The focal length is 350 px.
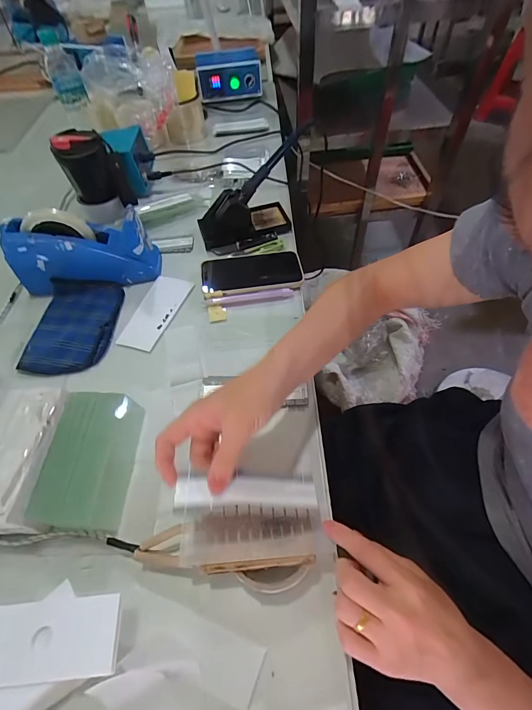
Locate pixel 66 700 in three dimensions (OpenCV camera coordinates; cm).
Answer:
(-16.5, 28.6, 28.9)

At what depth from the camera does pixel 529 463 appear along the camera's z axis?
294 millimetres

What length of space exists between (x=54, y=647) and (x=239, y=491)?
189 mm

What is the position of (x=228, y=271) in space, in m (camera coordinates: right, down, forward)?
(-0.062, -0.139, 0.581)

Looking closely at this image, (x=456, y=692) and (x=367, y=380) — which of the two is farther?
(x=367, y=380)

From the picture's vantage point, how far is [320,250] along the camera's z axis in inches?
55.88

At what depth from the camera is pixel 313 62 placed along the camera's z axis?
3.477 feet

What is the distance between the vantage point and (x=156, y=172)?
2.386ft

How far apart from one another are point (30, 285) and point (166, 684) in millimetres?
559

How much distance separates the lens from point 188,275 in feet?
1.93

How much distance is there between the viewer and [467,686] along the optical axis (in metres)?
0.26

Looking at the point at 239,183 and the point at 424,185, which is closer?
the point at 239,183

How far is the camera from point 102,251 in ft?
1.78

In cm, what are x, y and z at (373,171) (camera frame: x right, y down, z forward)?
(38.9, -65.9, 125.5)

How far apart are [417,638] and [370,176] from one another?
1345mm

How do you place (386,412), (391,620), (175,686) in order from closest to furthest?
(391,620), (175,686), (386,412)

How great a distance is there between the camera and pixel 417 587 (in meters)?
0.27

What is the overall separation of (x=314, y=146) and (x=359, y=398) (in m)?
0.78

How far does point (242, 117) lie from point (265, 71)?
54.5 centimetres

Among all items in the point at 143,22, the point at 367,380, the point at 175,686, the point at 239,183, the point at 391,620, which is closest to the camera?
the point at 391,620

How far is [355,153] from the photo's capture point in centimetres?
142.3

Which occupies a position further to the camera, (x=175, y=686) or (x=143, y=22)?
(x=143, y=22)

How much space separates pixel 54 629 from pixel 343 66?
5.146ft
